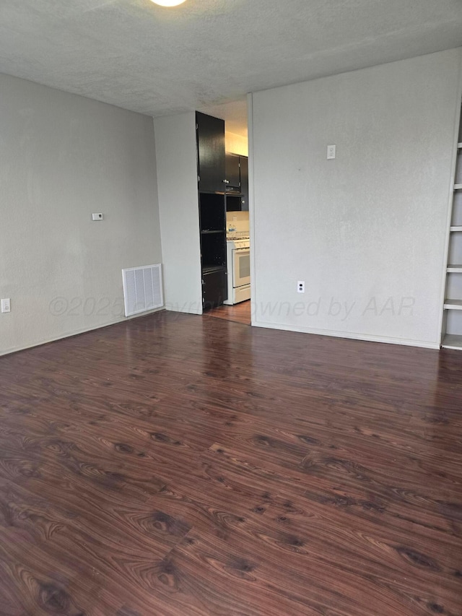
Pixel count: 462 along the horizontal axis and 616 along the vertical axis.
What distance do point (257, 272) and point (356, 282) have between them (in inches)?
41.9

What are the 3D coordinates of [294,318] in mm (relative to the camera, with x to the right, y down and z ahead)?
(671, 106, 4234)

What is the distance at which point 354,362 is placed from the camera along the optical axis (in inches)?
130

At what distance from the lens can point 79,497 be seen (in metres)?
1.74

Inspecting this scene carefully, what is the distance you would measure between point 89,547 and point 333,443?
124 centimetres

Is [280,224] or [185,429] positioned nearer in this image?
[185,429]

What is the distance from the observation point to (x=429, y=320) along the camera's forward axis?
3.55 m

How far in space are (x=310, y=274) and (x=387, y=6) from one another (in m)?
2.20

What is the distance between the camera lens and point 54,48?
290cm

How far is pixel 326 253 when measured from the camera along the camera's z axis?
3916 millimetres

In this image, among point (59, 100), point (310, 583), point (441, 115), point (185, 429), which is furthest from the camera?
point (59, 100)

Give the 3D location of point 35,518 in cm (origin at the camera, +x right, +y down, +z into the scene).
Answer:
(-78, 84, 161)

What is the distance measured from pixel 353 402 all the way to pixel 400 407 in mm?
277

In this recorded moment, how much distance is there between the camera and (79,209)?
4.16 meters

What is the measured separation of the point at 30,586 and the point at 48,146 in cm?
364

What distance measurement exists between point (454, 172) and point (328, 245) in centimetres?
118

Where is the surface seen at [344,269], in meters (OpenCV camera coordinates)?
(1.09, -0.37, 3.85)

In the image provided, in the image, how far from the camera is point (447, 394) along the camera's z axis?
2.65 m

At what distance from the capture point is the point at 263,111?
3.99 meters

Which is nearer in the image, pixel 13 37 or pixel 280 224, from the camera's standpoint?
pixel 13 37

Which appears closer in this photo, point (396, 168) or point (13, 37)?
point (13, 37)

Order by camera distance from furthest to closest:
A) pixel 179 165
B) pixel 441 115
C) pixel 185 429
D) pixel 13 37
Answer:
pixel 179 165, pixel 441 115, pixel 13 37, pixel 185 429

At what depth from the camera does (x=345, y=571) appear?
4.39 feet
